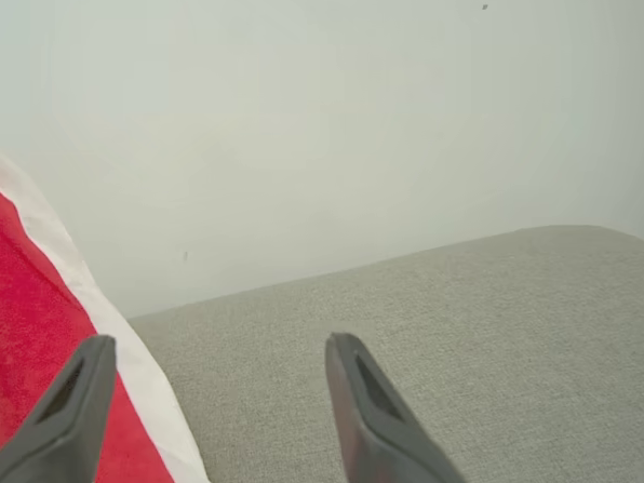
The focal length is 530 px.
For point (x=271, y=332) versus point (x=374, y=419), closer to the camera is point (x=374, y=419).
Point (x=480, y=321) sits 40 cm from the camera.
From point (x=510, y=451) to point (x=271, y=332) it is 19 cm.
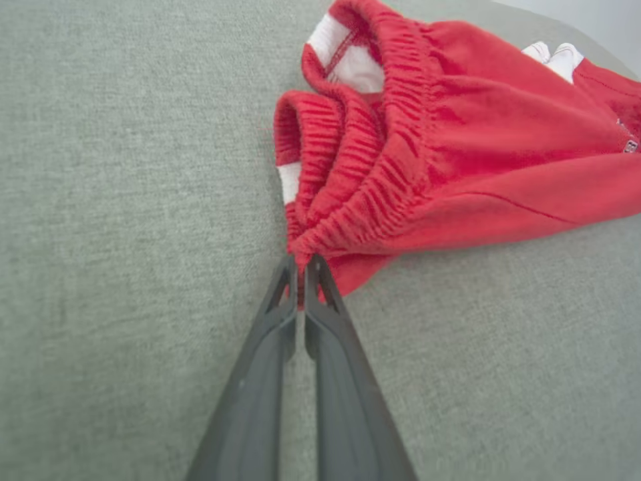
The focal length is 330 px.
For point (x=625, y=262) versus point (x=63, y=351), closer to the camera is point (x=63, y=351).
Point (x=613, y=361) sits 15 cm from the camera.
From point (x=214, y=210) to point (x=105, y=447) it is 7 cm.
